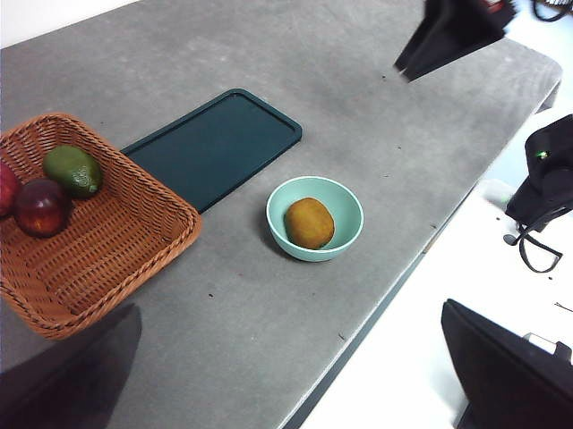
Would the red fruit near (42, 207) survive a crop that discards the left half of the image? Answer: No
In a per-half count of items, which half's total, left or right, does the red fruit near (42, 207) not add to? Answer: Right
